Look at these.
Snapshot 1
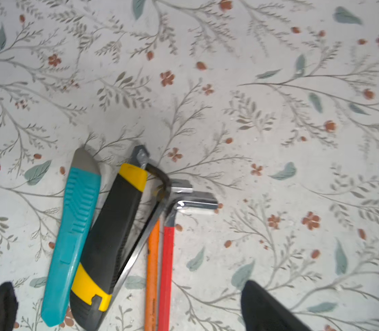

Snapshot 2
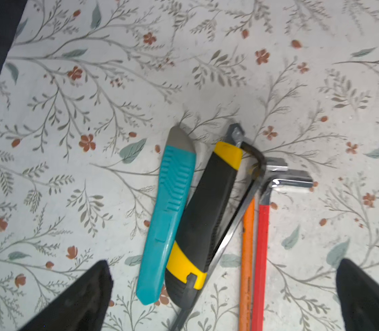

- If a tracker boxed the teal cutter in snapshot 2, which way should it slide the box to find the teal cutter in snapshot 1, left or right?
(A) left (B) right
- A
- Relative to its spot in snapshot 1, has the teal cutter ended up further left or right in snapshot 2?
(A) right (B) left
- A
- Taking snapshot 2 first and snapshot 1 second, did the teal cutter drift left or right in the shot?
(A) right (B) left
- B
